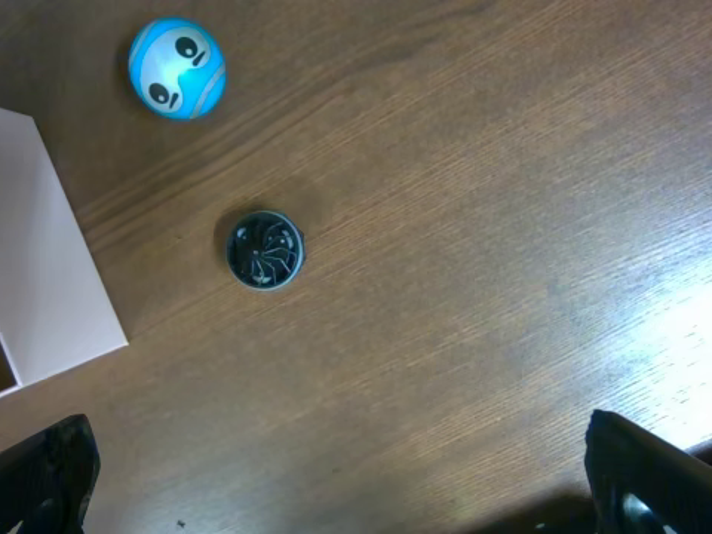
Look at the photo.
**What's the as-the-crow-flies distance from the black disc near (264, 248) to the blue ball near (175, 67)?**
roughly 121 mm

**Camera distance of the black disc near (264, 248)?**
roughly 314 mm

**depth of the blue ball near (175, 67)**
roughly 276 mm

